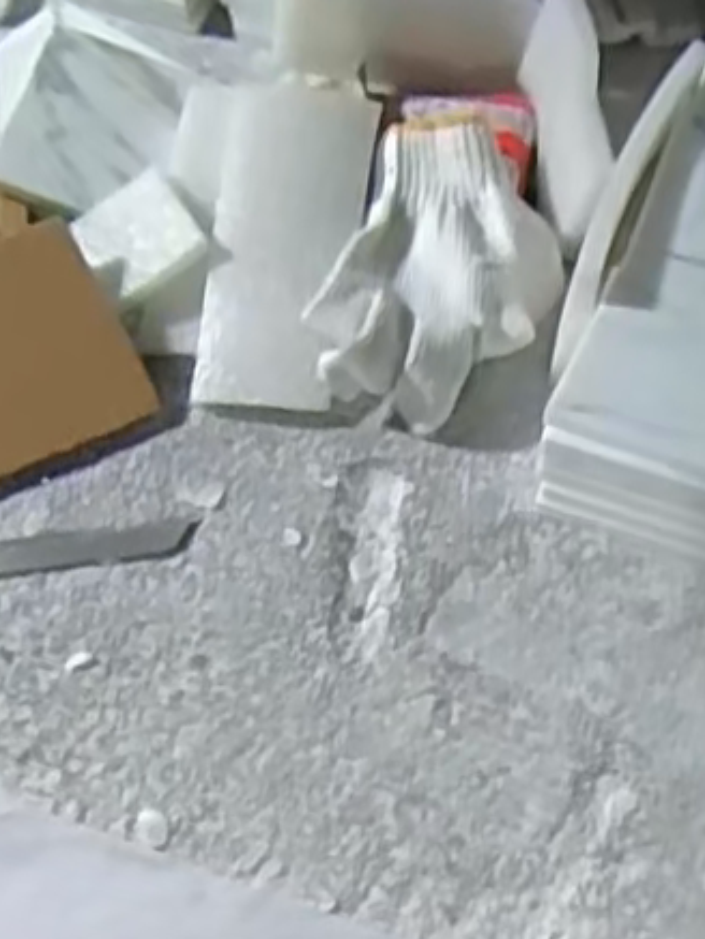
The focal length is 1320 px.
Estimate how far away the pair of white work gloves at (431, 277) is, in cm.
61.6
